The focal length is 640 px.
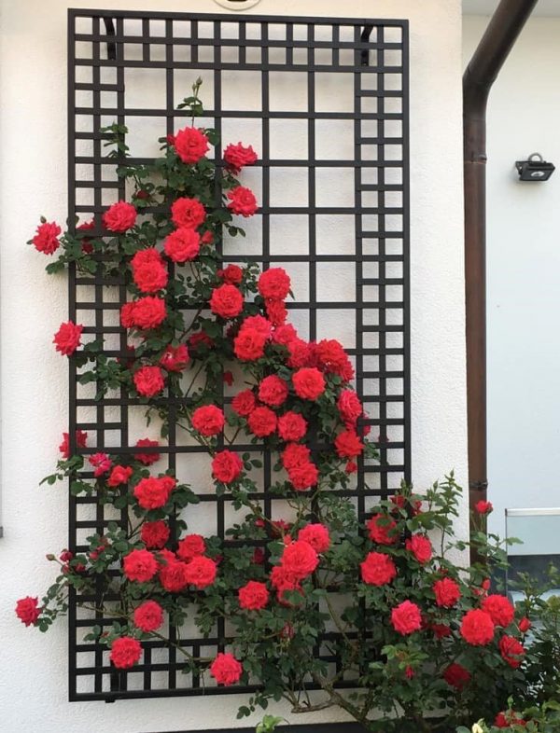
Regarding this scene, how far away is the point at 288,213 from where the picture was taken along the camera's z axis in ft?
7.28

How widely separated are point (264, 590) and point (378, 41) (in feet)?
6.20

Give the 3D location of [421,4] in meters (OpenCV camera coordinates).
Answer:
(0.51, -1.32, 2.31)

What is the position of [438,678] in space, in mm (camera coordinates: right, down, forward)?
(519, 1025, 2090)

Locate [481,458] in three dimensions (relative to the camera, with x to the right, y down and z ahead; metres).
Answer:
(0.80, 0.36, 2.53)

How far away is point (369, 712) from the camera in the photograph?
2248 millimetres

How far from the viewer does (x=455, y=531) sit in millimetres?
2357

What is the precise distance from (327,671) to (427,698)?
1.23ft

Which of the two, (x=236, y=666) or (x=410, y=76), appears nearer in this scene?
(x=236, y=666)

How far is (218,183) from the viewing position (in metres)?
2.16

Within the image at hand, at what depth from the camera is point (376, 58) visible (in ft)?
7.45

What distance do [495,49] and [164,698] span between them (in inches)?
102

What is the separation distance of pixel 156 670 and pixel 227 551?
49cm

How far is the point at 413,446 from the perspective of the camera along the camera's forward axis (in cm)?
234

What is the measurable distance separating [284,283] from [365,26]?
0.96 metres

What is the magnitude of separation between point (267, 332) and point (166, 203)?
566 mm

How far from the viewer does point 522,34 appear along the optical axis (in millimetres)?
3377

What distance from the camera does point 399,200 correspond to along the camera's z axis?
229 centimetres

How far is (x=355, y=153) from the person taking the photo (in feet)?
7.35
